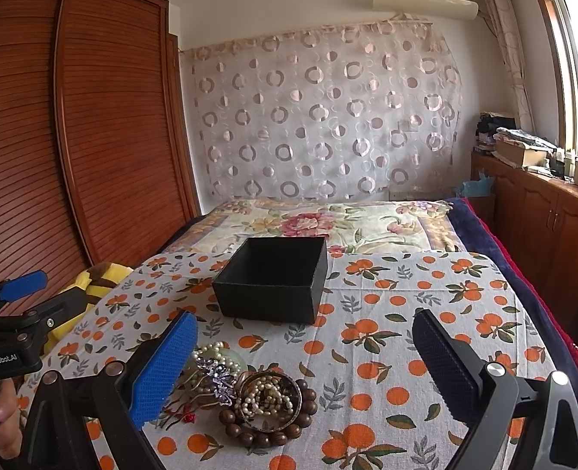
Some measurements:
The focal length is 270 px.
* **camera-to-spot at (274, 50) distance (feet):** 6.0
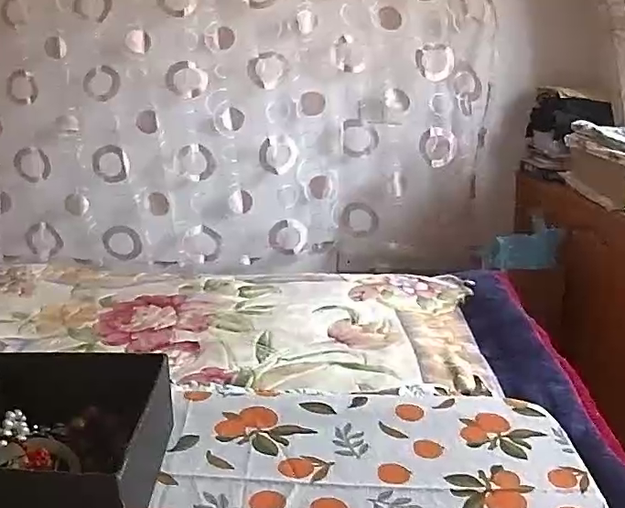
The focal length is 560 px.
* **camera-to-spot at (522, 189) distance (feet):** 7.2
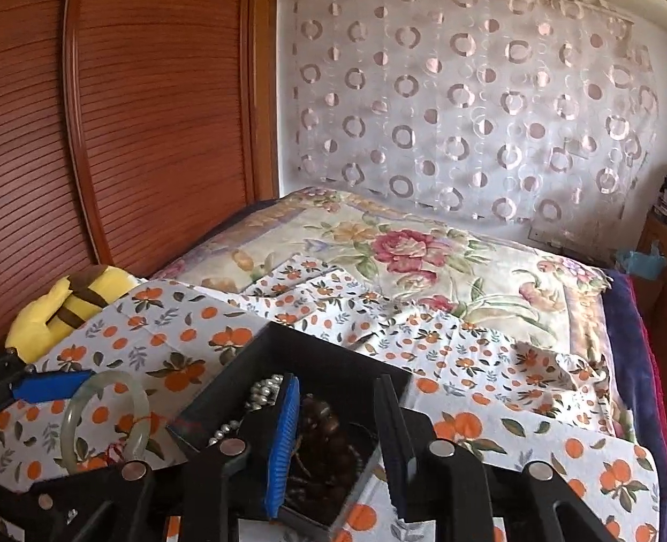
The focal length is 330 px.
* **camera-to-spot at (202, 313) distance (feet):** 1.2
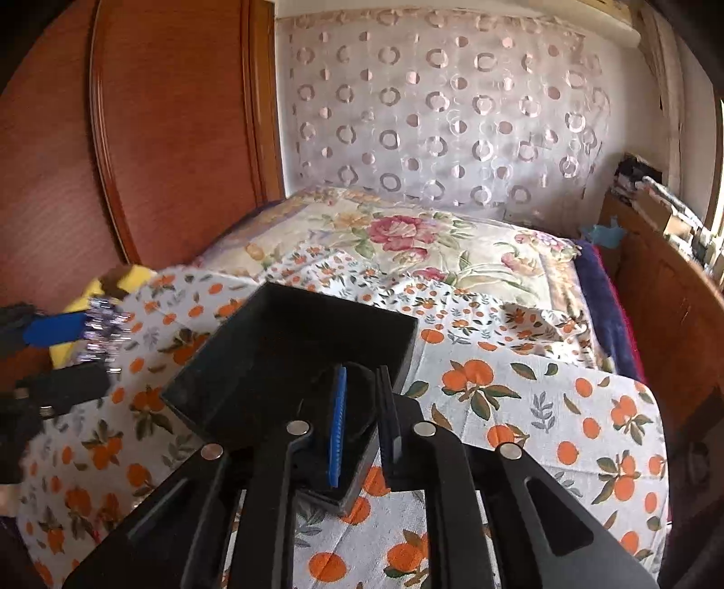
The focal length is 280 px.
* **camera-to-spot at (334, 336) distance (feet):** 0.7
